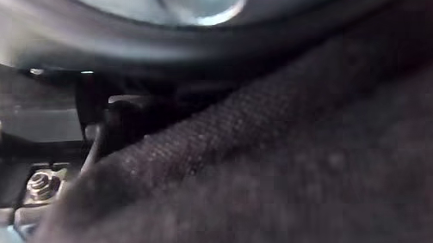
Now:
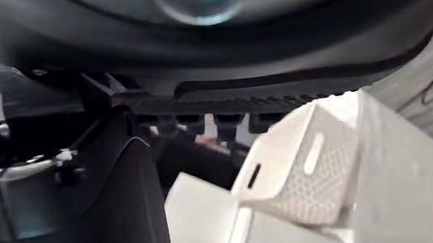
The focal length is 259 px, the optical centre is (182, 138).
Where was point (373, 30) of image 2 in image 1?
moved
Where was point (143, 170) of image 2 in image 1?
moved
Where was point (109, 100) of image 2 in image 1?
on the gripper
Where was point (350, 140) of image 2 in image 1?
out of view
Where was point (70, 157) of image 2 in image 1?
moved
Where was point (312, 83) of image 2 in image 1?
on the gripper
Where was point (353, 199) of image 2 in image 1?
out of view
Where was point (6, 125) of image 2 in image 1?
on the gripper
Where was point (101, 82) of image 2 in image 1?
on the gripper
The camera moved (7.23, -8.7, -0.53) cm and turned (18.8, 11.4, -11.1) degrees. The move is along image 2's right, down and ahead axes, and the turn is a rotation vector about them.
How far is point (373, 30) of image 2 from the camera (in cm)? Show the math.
Match in image 1: it moved, so can't triangulate
Estimated depth ≈ 5.3 cm
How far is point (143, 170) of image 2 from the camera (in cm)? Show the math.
Match in image 1: it moved, so can't triangulate
Estimated depth ≈ 7.7 cm
